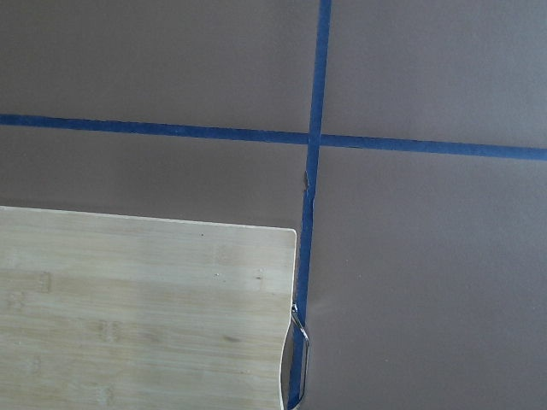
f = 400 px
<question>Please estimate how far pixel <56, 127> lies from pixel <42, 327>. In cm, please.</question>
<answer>approximately 18.0 cm</answer>
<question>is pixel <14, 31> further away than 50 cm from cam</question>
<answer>no</answer>
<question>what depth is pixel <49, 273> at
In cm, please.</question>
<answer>approximately 34.9 cm</answer>
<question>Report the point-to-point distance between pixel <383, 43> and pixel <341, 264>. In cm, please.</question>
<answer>approximately 19.8 cm</answer>
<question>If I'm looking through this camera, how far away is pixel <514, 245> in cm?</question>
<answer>approximately 34.7 cm</answer>
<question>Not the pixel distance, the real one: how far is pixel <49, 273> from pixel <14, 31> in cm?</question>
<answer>approximately 22.3 cm</answer>
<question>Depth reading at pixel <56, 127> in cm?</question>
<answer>approximately 35.9 cm</answer>
